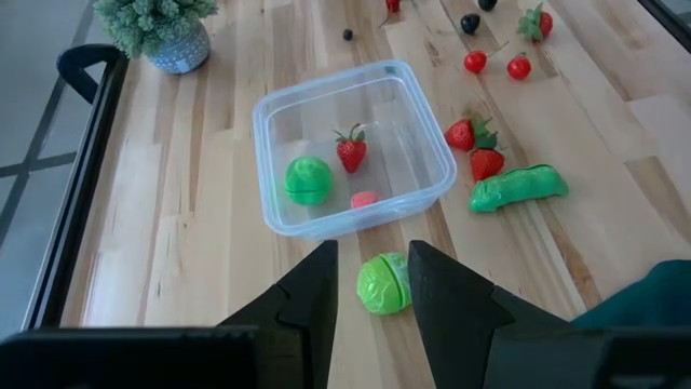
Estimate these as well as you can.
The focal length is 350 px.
### Which horizontal direction in the frame leads the green pod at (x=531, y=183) to the green ball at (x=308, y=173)?
left

### Along the gripper's pointing axis, does a displacement of 100 millimeters leave the fingertips short of the plane level with the green pod?
yes

